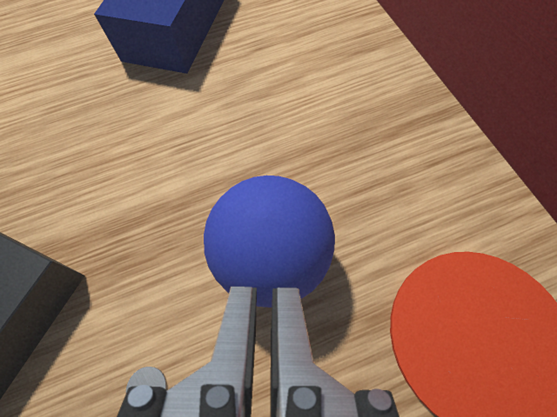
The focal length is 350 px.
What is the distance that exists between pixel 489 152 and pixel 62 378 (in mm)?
292

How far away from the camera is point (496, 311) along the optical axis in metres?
0.19

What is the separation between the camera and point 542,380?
175mm

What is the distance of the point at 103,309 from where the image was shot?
0.20 meters

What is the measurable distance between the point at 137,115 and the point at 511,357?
27.9 cm

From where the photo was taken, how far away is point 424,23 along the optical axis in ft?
2.48

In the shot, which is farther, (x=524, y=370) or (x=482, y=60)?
(x=482, y=60)

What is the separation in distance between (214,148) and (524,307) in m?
0.21

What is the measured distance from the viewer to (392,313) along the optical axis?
0.634 ft

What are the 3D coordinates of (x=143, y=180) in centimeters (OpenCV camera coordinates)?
(-9.2, -1.9, 23.8)

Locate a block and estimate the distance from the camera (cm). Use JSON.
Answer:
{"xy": [157, 30], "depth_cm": 24.5}

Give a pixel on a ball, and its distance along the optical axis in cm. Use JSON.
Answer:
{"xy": [269, 237], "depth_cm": 14.8}

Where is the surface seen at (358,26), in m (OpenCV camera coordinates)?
(0.066, -0.151, 0.291)

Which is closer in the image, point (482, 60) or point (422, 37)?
point (482, 60)

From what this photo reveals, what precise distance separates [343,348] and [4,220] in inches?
8.99

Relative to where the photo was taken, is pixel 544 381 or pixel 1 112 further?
pixel 1 112

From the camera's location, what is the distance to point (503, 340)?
184 mm

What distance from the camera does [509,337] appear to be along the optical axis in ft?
0.60

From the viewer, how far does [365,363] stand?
0.19 meters

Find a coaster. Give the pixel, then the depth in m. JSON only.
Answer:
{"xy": [476, 338], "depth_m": 0.185}
